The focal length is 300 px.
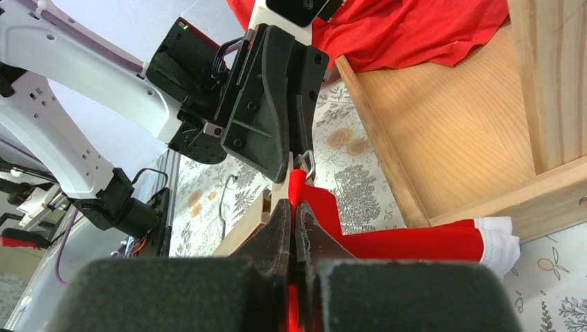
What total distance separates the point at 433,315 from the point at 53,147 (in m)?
0.499

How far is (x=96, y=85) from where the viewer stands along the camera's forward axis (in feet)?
0.991

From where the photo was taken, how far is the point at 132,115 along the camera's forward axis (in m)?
0.322

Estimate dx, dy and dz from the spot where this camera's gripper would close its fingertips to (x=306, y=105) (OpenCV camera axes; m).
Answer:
(0.009, -0.064, 0.071)

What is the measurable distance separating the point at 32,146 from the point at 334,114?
413 millimetres

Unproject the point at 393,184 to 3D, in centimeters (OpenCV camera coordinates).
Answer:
(8.2, 1.2, 25.3)

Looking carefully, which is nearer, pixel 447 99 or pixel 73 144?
pixel 447 99

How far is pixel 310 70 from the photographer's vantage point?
0.232 meters

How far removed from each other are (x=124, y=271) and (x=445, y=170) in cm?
30.3

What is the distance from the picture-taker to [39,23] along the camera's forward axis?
271 mm

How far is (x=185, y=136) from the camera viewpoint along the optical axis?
33.4 cm

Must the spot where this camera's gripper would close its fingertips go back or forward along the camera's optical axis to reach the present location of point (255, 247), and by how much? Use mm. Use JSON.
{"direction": "back", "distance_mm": 65}

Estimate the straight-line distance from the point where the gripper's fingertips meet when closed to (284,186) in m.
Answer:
0.025

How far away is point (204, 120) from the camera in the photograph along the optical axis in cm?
31.4

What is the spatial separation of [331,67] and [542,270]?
372mm

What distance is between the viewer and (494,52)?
0.341 metres

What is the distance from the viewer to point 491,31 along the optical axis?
1.170 feet

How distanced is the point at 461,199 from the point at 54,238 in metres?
1.236

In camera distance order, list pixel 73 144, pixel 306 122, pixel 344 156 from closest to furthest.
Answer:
1. pixel 306 122
2. pixel 344 156
3. pixel 73 144

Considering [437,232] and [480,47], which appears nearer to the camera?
[437,232]

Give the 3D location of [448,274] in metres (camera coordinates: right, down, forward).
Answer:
(0.017, 0.011, 0.032)

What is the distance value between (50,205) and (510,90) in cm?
165.5

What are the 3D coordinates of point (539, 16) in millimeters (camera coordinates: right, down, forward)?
(103, -65, 126)

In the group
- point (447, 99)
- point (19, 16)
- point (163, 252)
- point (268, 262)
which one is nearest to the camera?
point (268, 262)

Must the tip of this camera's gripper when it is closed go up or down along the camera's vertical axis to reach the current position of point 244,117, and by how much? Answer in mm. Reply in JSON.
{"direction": "up", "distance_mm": 57}

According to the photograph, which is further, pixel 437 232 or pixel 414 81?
pixel 414 81

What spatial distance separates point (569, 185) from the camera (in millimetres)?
178
